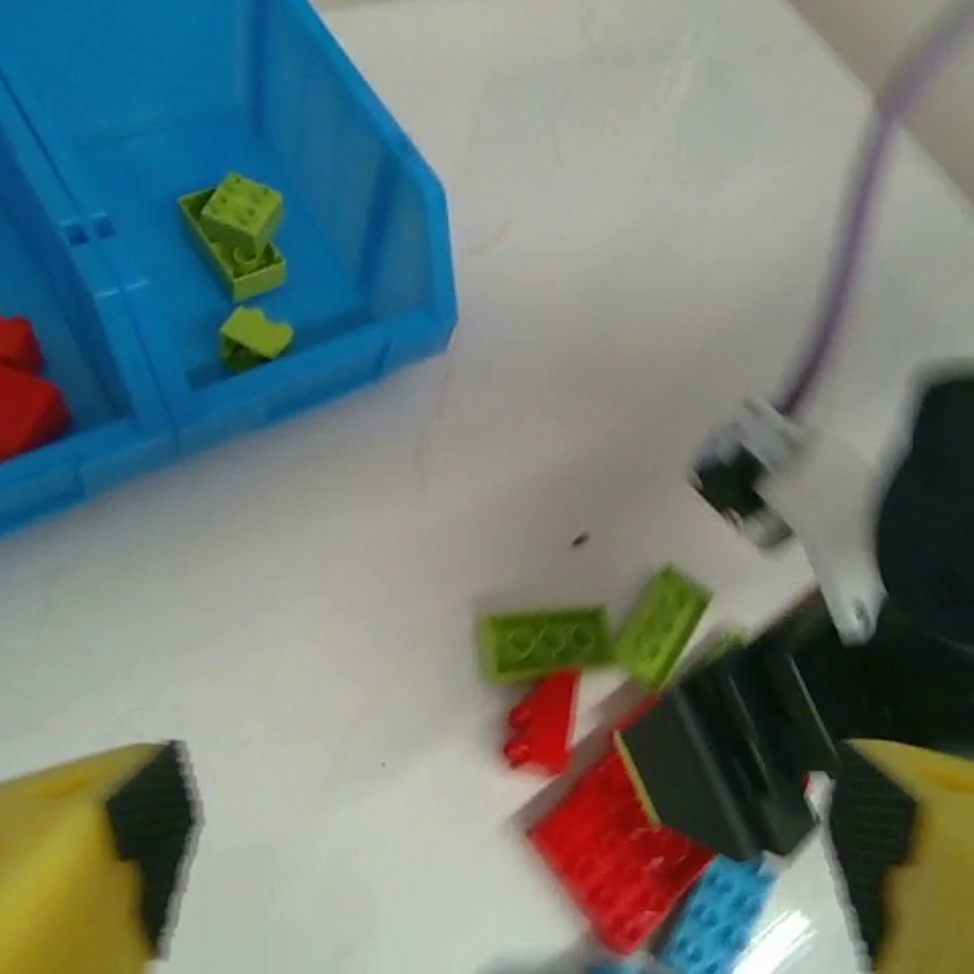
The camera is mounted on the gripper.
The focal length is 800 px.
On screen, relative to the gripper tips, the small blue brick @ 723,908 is lower.
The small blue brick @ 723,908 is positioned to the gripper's right.
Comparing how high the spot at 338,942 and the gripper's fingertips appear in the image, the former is lower.
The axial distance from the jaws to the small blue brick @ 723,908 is 6.7 inches.
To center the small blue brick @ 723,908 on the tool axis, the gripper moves 4.0 inches to the right and 10.0 inches down.
